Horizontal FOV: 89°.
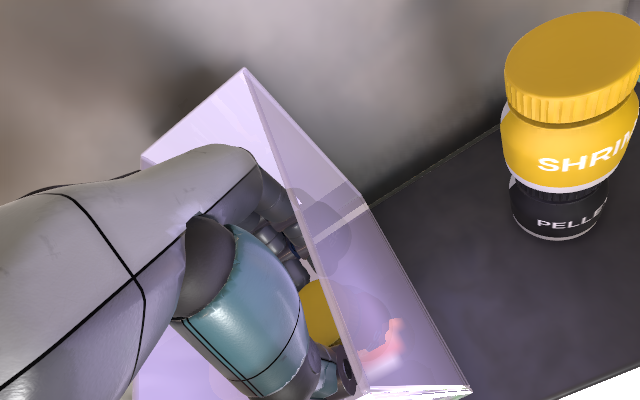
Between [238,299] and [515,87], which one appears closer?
[238,299]

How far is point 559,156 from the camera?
13.9cm

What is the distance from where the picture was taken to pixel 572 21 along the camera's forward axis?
12.7 centimetres

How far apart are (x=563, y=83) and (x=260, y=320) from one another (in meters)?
0.134

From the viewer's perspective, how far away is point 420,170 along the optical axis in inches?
14.05

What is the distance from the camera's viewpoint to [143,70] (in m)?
0.196

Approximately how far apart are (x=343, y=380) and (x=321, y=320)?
0.054m

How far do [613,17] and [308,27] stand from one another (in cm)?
15.1

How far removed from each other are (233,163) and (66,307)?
8.1 cm

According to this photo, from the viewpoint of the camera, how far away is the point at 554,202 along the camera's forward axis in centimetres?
18.3

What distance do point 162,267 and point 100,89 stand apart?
17.2 centimetres

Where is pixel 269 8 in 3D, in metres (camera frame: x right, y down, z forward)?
(-0.030, -0.113, 0.192)

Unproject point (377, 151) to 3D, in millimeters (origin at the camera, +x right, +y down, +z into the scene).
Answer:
(55, -47, 313)

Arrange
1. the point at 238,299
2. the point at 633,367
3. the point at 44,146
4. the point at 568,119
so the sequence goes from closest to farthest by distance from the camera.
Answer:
the point at 238,299 → the point at 568,119 → the point at 633,367 → the point at 44,146

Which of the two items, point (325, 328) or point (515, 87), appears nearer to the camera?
point (515, 87)

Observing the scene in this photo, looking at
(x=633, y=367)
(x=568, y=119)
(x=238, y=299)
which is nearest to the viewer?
(x=238, y=299)

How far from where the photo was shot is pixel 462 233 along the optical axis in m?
0.253

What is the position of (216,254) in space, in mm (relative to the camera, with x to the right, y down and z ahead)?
(-29, 15, 92)

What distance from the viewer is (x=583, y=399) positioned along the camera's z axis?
197 mm

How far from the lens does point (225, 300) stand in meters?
0.092

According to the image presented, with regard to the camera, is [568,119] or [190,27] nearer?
[568,119]

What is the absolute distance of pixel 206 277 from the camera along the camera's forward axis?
0.294ft

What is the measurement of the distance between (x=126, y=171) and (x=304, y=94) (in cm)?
14.5
